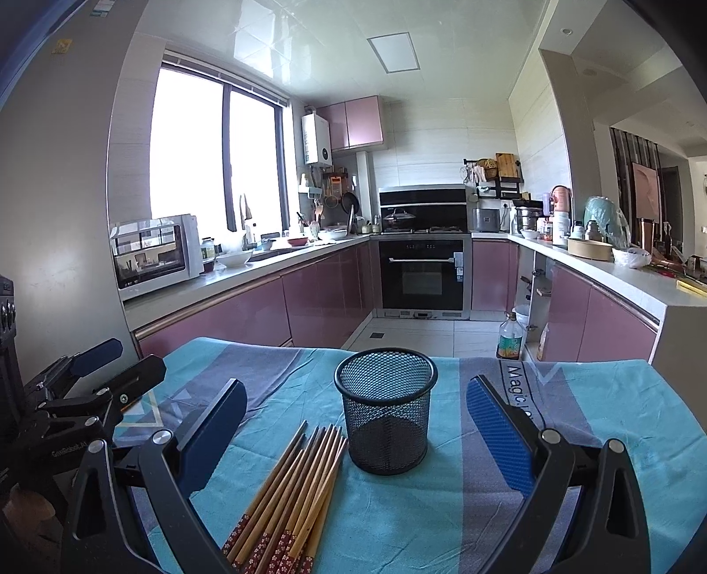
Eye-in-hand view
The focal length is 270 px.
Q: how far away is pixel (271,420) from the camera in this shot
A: approx. 30.4 centimeters
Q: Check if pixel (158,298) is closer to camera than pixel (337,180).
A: yes
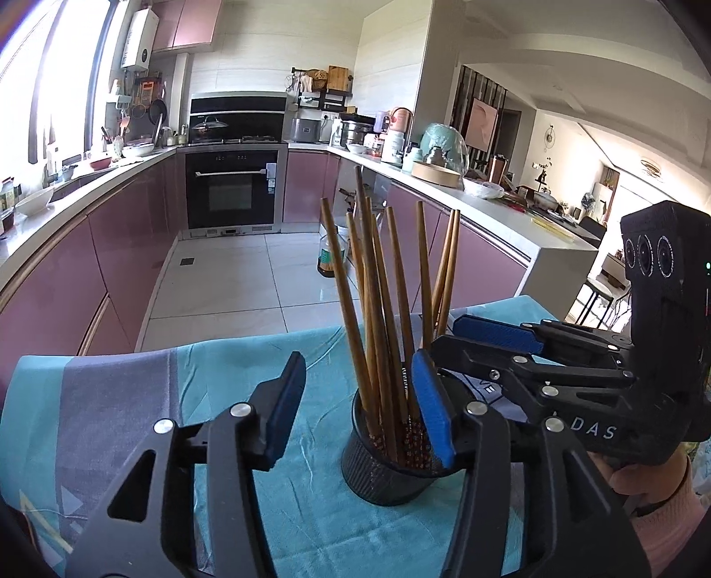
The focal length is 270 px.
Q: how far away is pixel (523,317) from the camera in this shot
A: approx. 44.0 centimeters
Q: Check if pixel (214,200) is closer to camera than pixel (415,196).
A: no
